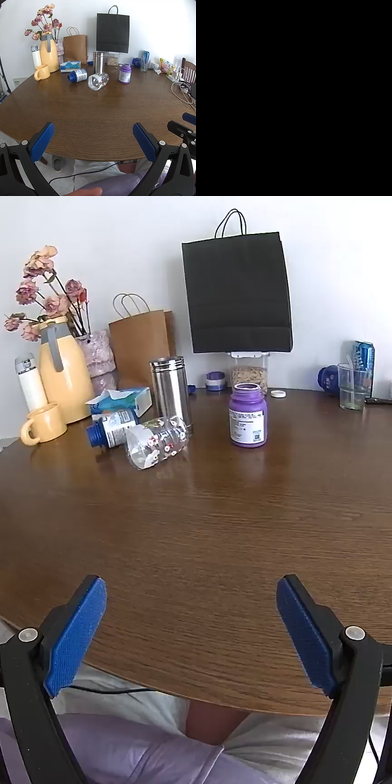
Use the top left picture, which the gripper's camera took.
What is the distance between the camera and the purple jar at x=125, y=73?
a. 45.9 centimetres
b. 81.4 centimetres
a. 45.9 centimetres
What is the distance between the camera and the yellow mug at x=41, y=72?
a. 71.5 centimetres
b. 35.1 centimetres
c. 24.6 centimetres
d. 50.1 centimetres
d. 50.1 centimetres
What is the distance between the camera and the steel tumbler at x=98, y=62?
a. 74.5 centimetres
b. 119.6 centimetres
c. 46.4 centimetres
c. 46.4 centimetres
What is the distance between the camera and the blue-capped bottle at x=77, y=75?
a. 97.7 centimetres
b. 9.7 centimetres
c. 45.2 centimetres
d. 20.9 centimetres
c. 45.2 centimetres
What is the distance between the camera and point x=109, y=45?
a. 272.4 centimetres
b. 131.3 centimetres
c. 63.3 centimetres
c. 63.3 centimetres
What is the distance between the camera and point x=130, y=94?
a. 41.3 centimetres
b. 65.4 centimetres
a. 41.3 centimetres
